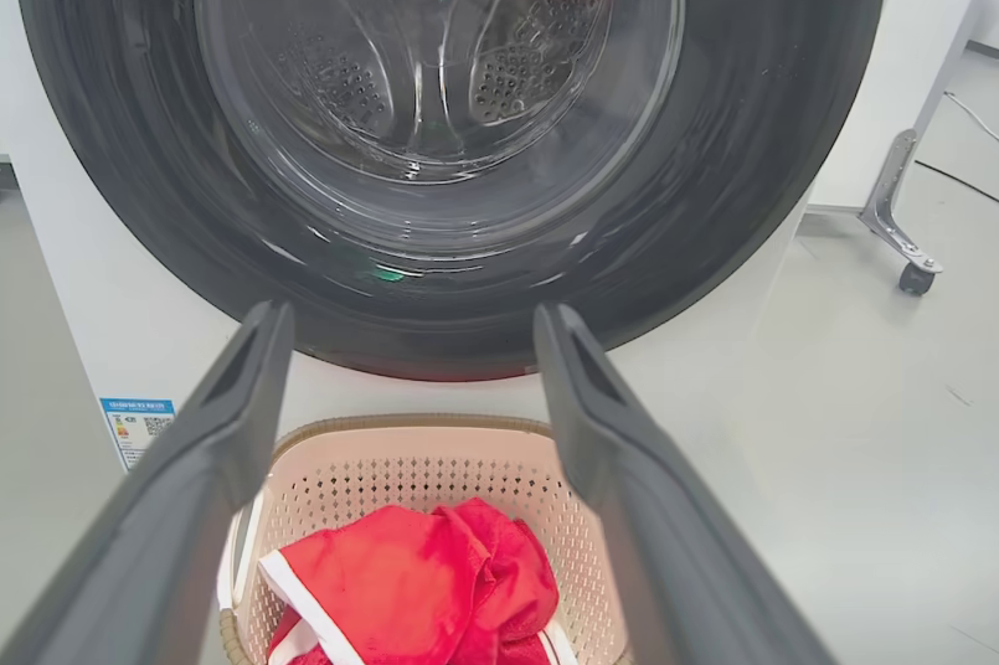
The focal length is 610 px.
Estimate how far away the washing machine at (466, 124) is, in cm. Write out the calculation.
True span ≈ 52.6 cm
Edges: (5, 124), (842, 124)
Span in the image = 842 − 5 = 837 px
Depth = focal length × true span ÷ span in the image = 610 × 52.6 ÷ 837 = 38.3 cm
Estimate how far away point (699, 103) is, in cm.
36.7
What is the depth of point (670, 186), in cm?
39.7
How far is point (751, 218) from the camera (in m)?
0.386
